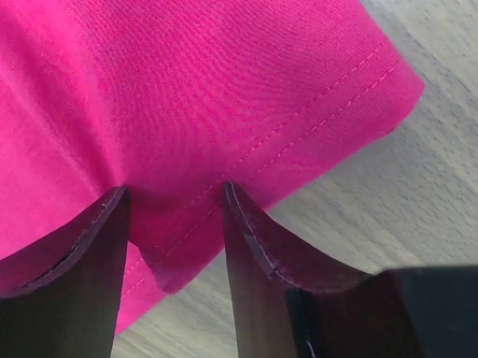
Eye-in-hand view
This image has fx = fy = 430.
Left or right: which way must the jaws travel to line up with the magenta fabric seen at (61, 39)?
Left

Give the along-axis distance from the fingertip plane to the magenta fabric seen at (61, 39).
3.4 centimetres

